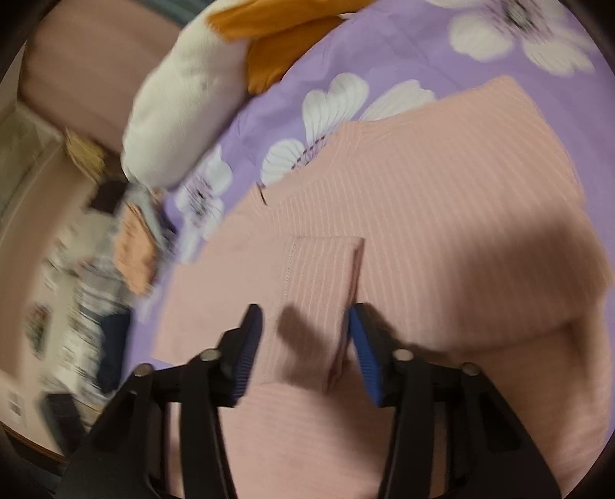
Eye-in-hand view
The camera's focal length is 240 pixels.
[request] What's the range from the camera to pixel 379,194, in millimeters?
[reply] Roughly 152 mm from the viewpoint.
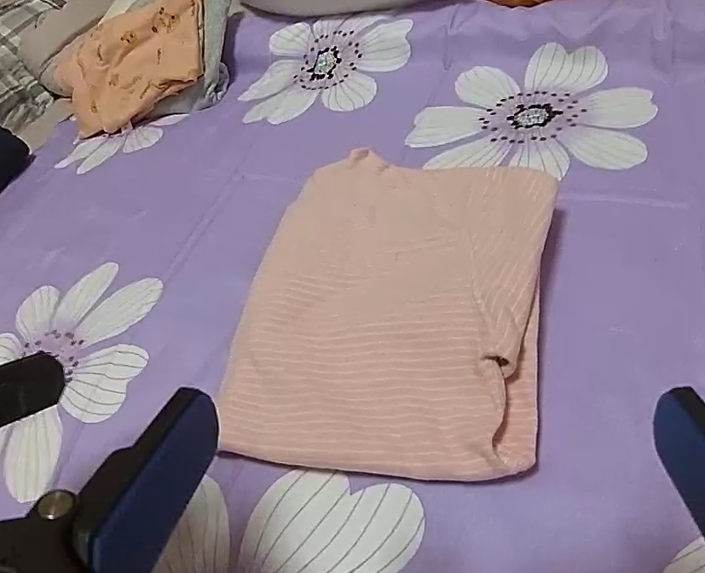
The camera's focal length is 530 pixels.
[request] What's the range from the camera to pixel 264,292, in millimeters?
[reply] Roughly 359 mm from the viewpoint.
